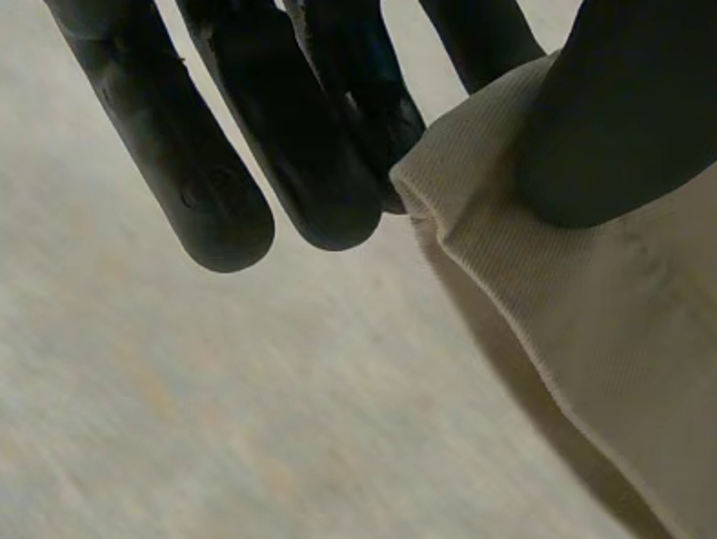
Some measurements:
**Question:** Find the distance between the spot at x=388, y=315 and the camera.
**Answer:** Looks like 773 millimeters.

**Question:** Let me know whether the spot at x=119, y=308 is farther from the camera than 340 millimeters. (Y/N)
**Answer:** Y.

**Question:** Estimate the distance between the camera and the spot at x=308, y=266.
**Answer:** Approximately 785 millimeters.

**Question:** depth from camera for the spot at x=197, y=406
**Answer:** I'd say 756 millimeters.

**Question:** depth of the spot at x=228, y=408
**Answer:** 754 millimeters.

